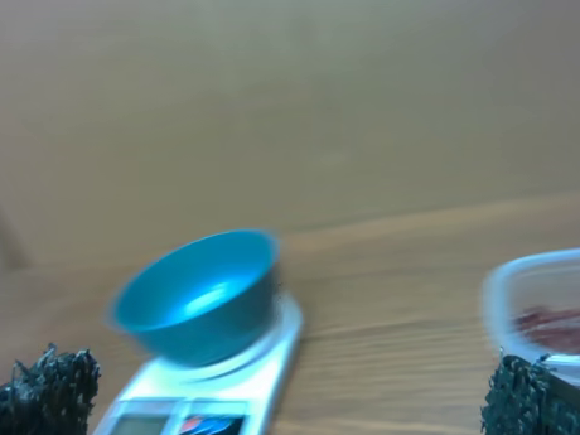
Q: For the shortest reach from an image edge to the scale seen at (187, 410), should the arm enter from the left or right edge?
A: left
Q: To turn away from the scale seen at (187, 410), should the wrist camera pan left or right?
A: right
